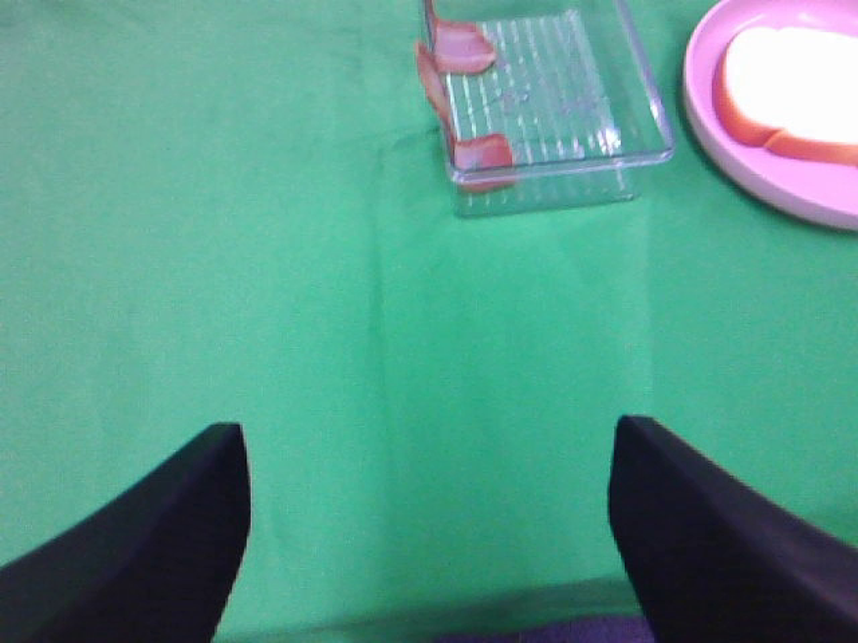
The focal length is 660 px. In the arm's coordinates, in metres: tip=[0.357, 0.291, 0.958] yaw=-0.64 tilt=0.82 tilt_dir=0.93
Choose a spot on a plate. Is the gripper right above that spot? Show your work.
Plate: pixel (811, 190)
Spot straight below the gripper: (414, 563)
Gap right in the picture ≈ 0.249 m
Gap up in the picture ≈ 0.220 m
Picture right, in the arm's axes = (cos(yaw), sin(yaw)) = (cos(-0.64), sin(-0.64)) = (0.802, -0.597)
Picture up, in the arm's axes = (-sin(yaw), cos(yaw)) = (0.597, 0.802)
Move = gap right * picture right + gap up * picture up = 0.249 * (0.802, -0.597) + 0.220 * (0.597, 0.802) = (0.331, 0.028) m
Target = tip + move = (0.357, 0.291) + (0.331, 0.028) = (0.688, 0.319) m
Distance to move = sqrt(0.331^2 + 0.028^2) = 0.332 m
Lined up (within 0.02 m)? 0.332 >= 0.02, so no
